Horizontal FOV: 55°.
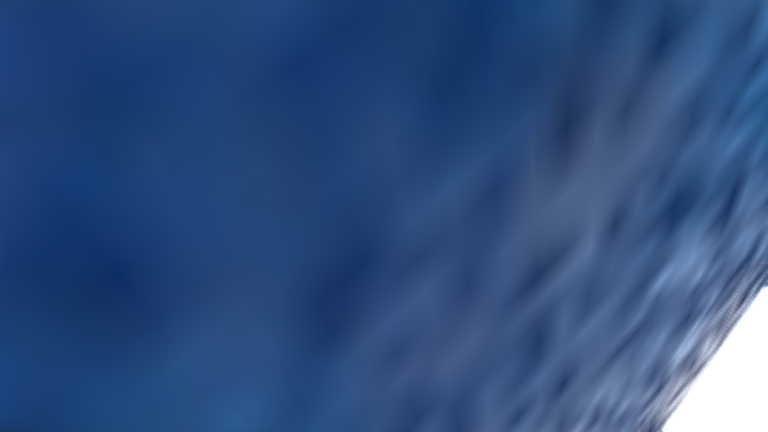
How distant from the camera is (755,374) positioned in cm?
2.5

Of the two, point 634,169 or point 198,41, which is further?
point 634,169

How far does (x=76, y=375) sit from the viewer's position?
20.9cm

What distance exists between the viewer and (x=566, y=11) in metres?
0.288

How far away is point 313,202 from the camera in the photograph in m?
0.242

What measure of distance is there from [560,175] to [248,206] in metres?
0.188

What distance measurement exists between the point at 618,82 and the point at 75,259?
0.862 ft

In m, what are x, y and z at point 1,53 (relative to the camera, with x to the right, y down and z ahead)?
(-0.079, -0.033, 0.150)

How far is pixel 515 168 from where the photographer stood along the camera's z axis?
0.324m

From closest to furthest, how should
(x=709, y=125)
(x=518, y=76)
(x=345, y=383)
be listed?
(x=518, y=76) < (x=345, y=383) < (x=709, y=125)

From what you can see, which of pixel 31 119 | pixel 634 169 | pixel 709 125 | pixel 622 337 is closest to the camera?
pixel 31 119

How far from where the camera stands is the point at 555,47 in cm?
29.6

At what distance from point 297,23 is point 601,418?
58.4 centimetres

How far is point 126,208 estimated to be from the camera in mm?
191

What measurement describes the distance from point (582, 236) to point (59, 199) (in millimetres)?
310

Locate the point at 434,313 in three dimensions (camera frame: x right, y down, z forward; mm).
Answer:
(24, 45, 342)

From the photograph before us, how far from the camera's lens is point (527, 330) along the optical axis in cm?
43.5

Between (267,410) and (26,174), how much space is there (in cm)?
15.1

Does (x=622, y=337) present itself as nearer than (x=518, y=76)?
No

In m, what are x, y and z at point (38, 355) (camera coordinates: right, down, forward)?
(-0.092, 0.037, 0.196)

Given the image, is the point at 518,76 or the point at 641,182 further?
the point at 641,182

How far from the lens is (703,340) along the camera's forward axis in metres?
0.830

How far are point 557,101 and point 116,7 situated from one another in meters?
0.208
